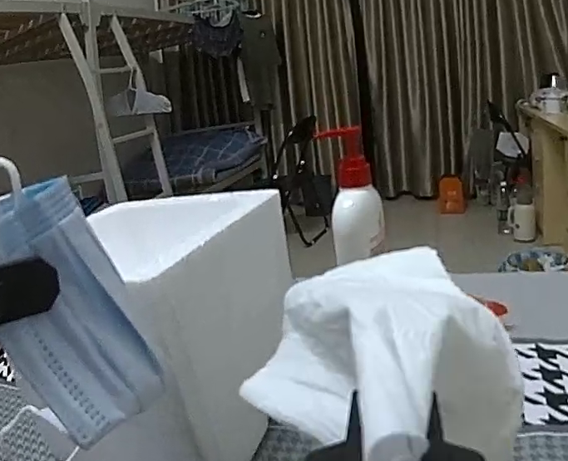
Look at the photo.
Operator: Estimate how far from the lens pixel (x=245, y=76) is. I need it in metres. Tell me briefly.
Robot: Looks like 3.59 m.
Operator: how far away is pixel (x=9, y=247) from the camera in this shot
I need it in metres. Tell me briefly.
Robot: Roughly 0.16 m.
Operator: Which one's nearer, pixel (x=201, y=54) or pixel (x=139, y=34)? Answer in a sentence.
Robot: Pixel (x=139, y=34) is closer.
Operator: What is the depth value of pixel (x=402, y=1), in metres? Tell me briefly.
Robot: Maybe 3.51 m.
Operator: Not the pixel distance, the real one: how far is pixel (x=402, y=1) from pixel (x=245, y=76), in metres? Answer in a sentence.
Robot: My estimate is 1.30 m.
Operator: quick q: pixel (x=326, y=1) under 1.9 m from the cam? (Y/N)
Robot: N
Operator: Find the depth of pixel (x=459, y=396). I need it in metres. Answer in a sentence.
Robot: Its depth is about 0.13 m.
